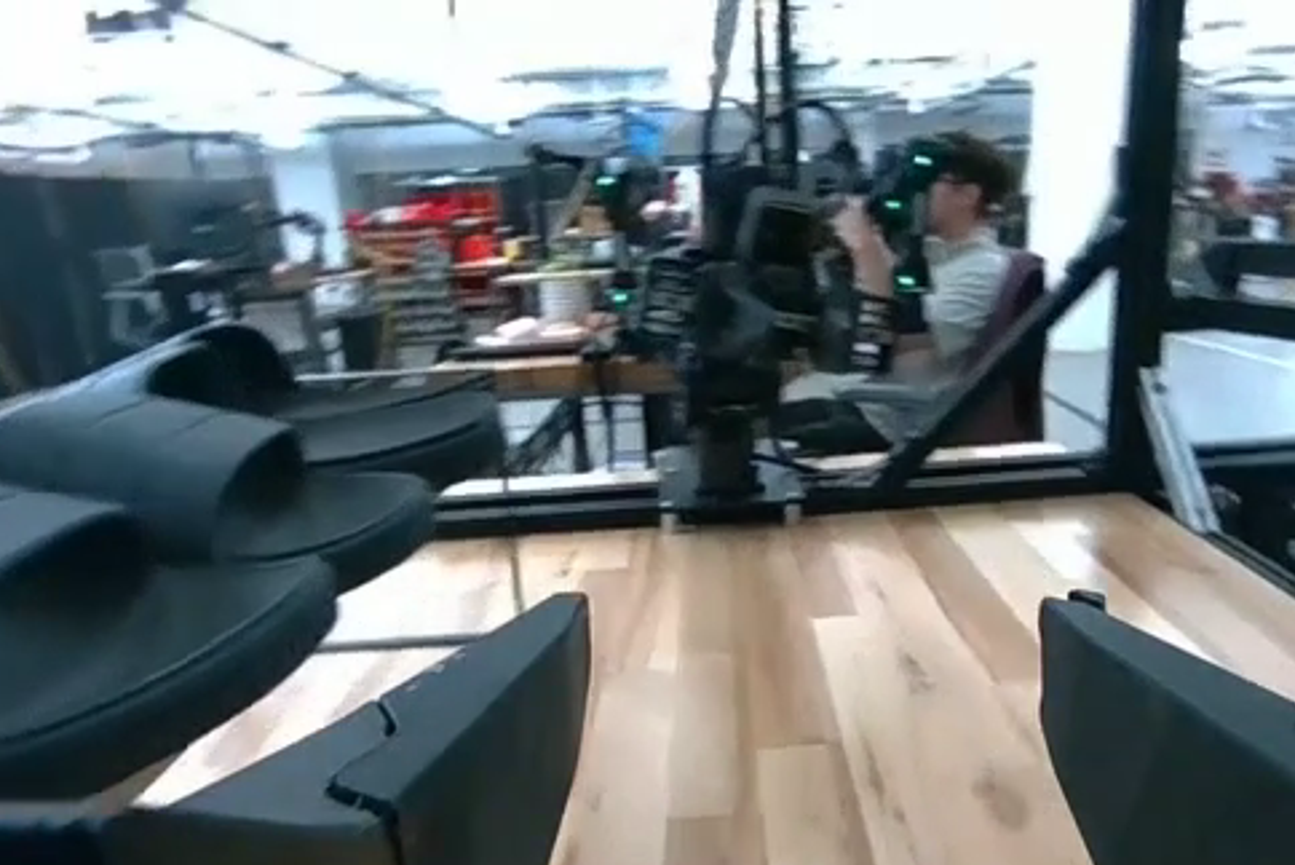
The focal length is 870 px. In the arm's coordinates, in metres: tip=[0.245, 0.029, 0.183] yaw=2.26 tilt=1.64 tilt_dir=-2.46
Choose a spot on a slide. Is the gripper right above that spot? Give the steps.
Slide: at (81, 654)
Where the gripper would land: below the picture
Gap right in the picture ≈ -0.172 m
Gap up in the picture ≈ 0.085 m
Picture right, in the arm's axes = (cos(yaw), sin(yaw)) = (cos(2.26), sin(2.26)) = (-0.636, 0.772)
Picture up, in the arm's axes = (-sin(yaw), cos(yaw)) = (-0.772, -0.636)
Move = gap right × picture right + gap up × picture up = -0.172 × (-0.636, 0.772) + 0.085 × (-0.772, -0.636) = (0.044, -0.187) m
Goal = tip + move = (0.245, 0.029) + (0.044, -0.187) = (0.289, -0.158) m
Length of the move = √(0.044² + (-0.187)²) = 0.192 m
Lined up (within 0.02 m)? 0.192 ≥ 0.02, so no
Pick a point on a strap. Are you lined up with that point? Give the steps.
Strap: at (164, 456)
Where the gripper would land: below the picture
Gap right in the picture ≈ -0.198 m
Gap up in the picture ≈ 0.164 m
Picture right, in the arm's axes = (cos(yaw), sin(yaw)) = (cos(2.26), sin(2.26)) = (-0.636, 0.772)
Picture up, in the arm's axes = (-sin(yaw), cos(yaw)) = (-0.772, -0.636)
Move = gap right × picture right + gap up × picture up = -0.198 × (-0.636, 0.772) + 0.164 × (-0.772, -0.636) = (-0.001, -0.257) m
Goal = tip + move = (0.245, 0.029) + (-0.001, -0.257) = (0.244, -0.228) m
Length of the move = √((-0.001)² + (-0.257)²) = 0.257 m
Lined up (within 0.02 m)? 0.257 ≥ 0.02, so no
